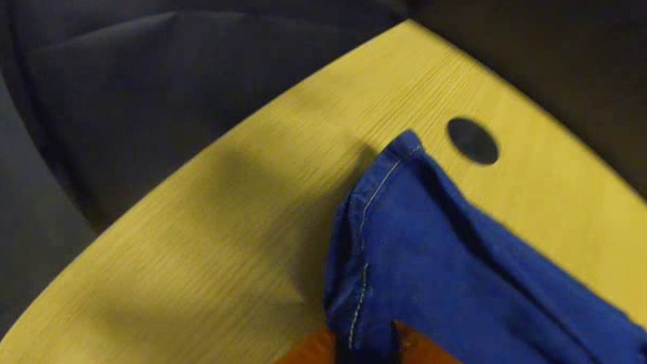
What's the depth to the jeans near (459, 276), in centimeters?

around 18.0 centimeters

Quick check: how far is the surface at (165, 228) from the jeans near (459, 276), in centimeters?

around 16.6 centimeters

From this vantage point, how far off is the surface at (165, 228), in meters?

around 0.169 meters

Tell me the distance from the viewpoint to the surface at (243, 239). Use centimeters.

around 17.7 centimeters

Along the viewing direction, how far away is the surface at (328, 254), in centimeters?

around 17.4 centimeters

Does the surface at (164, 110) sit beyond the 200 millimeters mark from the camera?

yes

